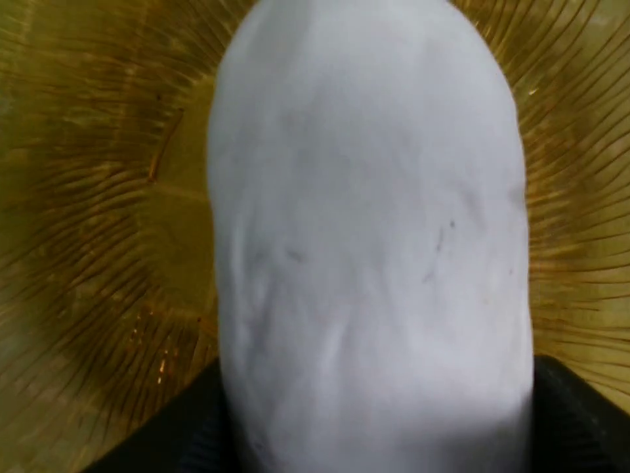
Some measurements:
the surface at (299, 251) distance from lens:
9 cm
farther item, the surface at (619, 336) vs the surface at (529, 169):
the surface at (529, 169)
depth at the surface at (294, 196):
9 cm
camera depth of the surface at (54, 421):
20 cm
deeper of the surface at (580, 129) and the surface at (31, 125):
the surface at (31, 125)
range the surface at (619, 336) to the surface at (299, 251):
11 cm
